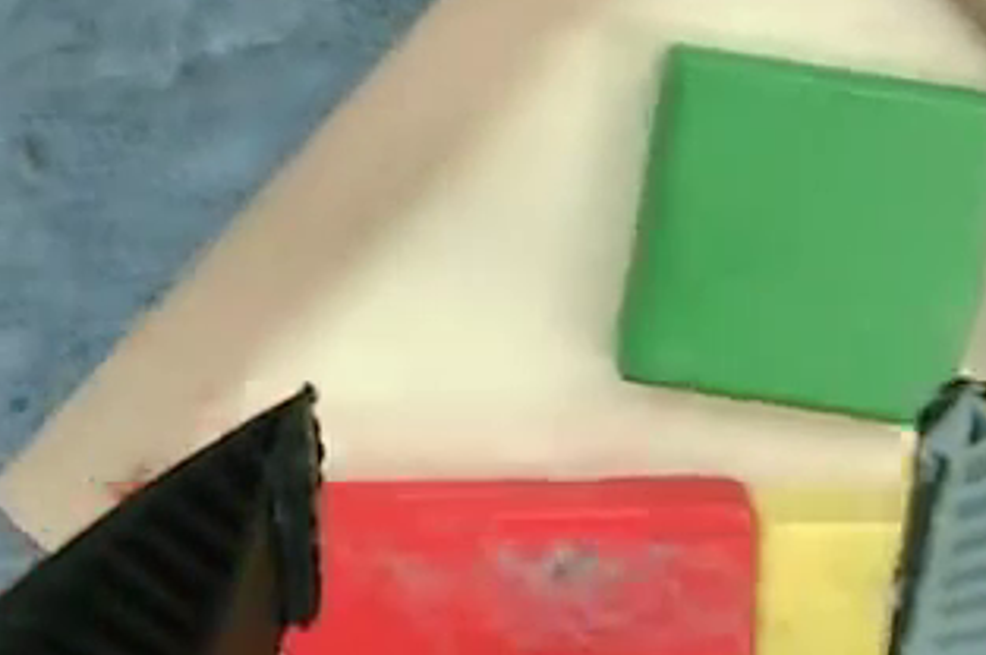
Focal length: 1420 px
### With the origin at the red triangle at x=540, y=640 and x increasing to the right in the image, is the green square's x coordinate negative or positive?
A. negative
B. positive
B

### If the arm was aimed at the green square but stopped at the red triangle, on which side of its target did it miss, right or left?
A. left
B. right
A

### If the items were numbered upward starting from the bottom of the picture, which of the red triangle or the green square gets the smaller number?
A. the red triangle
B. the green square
A

